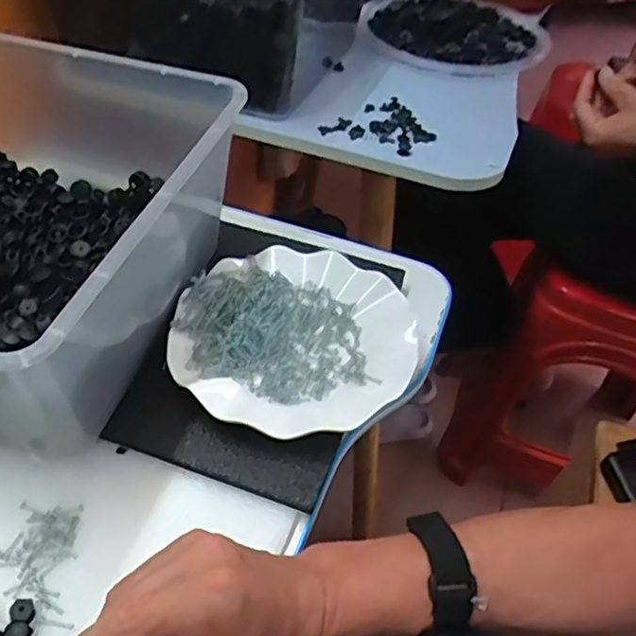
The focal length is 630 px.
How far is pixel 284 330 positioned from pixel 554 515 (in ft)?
0.765

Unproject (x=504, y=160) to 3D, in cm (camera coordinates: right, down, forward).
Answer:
(17.5, -14.6, 60.2)

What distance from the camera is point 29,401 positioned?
1.145 feet

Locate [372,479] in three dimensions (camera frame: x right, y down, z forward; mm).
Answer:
(83, 248, 945)

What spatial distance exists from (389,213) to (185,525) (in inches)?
17.71

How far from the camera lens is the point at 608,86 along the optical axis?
0.661 meters

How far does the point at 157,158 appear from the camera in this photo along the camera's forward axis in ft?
2.214

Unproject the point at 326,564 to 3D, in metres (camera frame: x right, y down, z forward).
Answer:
(0.005, 0.143, 0.354)

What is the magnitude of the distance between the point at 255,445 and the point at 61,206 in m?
0.305

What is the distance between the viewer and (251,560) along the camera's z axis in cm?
31.6

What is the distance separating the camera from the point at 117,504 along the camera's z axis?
1.332 ft

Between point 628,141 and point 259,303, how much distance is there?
0.404 m

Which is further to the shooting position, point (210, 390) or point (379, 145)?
point (379, 145)

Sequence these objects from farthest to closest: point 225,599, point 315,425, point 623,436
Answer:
point 623,436
point 315,425
point 225,599

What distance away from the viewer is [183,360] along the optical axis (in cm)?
45.4

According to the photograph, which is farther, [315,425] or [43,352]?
[315,425]

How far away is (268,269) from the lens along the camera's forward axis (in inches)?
20.76

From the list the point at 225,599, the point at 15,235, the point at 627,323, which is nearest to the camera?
the point at 225,599

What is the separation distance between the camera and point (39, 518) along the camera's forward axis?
38.9 centimetres

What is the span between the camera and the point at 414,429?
1.263 meters

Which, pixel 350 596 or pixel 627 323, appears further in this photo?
pixel 627 323

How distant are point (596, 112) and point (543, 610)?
505mm

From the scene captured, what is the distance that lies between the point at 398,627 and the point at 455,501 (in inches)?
38.25
